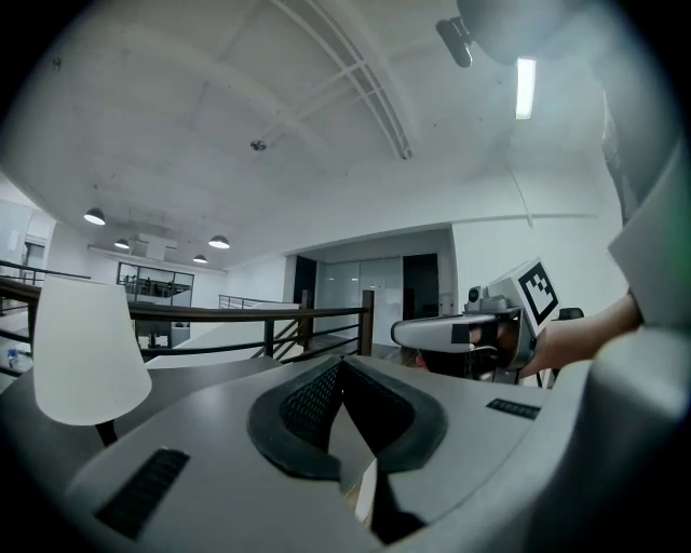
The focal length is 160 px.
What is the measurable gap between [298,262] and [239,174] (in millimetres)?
2838

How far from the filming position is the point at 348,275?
5255mm

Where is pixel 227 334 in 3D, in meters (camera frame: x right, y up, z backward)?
(-1.729, -0.862, -2.060)

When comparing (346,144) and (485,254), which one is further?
(346,144)

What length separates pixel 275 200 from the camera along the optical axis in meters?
4.000

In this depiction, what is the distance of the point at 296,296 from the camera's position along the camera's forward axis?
4664 millimetres

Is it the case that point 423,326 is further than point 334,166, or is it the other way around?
point 334,166

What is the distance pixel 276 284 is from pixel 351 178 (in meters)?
3.230

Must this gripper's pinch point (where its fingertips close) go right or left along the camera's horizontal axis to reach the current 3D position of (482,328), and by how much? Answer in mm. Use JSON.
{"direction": "right", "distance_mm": 130}

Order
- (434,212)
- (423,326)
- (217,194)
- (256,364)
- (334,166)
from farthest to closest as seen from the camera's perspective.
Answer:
(217,194), (334,166), (434,212), (256,364), (423,326)

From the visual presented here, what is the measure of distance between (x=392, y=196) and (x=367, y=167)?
3.001 feet

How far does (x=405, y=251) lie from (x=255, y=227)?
461.5 cm

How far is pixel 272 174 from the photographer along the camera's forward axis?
3072mm

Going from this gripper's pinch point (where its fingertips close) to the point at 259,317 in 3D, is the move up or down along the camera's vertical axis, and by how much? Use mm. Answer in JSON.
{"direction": "down", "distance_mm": 223}

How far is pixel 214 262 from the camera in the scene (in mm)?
5795

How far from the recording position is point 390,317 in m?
4.302

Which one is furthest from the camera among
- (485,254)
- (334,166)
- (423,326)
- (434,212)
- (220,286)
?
(220,286)

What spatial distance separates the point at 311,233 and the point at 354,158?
1.726 metres

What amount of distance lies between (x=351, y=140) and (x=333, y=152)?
43.7 cm

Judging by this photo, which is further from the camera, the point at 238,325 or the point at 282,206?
the point at 282,206

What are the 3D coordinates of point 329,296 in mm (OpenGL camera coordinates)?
(-459, -679, -5512)

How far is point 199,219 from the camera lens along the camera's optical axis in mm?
4122

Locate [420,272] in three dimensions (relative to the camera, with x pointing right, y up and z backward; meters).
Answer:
(2.079, 0.106, -4.142)

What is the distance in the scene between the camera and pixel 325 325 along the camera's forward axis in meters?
5.406

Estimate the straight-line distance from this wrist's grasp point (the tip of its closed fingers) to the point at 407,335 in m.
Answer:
0.077

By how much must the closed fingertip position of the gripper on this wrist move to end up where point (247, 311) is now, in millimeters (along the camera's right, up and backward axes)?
(-639, -178, -867)

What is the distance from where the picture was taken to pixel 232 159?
246.0 cm
